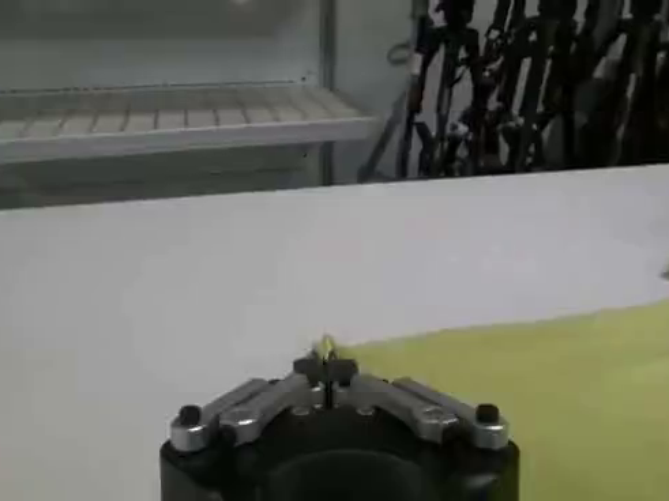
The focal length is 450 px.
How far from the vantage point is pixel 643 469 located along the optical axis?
18.8 cm

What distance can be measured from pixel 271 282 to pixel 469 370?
0.423ft

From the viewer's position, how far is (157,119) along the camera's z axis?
0.830m

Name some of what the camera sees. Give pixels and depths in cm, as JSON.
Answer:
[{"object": "shirt", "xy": [568, 396], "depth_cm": 21.9}]

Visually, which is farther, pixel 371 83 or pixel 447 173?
pixel 371 83

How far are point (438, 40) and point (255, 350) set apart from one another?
100.7 cm

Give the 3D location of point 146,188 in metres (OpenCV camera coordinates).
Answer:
(-0.489, -0.161, 1.130)

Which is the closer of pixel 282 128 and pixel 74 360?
pixel 74 360

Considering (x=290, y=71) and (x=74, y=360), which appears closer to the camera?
(x=74, y=360)

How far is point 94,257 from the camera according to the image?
0.986 feet

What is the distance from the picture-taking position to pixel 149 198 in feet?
3.742

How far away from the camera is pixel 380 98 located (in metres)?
1.206

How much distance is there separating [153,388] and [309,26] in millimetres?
1091

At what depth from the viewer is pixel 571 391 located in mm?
222

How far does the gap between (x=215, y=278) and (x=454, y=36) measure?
91.9 centimetres

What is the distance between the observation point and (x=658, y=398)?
222 millimetres

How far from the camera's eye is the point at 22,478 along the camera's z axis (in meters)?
0.162

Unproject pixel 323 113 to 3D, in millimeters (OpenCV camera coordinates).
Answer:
(-24, -281, 928)
